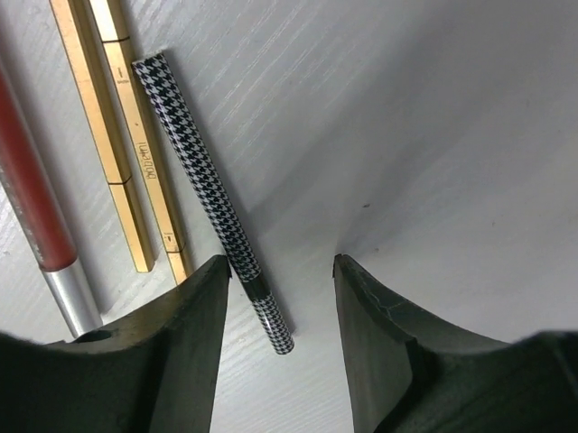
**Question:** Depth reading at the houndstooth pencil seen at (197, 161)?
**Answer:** 12.6 centimetres.

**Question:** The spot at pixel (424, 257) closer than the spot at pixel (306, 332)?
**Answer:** Yes.

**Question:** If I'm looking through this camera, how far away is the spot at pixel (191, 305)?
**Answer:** 9.3 centimetres.

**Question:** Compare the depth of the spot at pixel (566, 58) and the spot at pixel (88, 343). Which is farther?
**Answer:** The spot at pixel (566, 58).

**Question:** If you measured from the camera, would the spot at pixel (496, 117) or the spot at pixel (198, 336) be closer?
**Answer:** The spot at pixel (198, 336).

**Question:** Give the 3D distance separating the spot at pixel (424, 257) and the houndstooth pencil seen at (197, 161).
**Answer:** 9.3 centimetres.

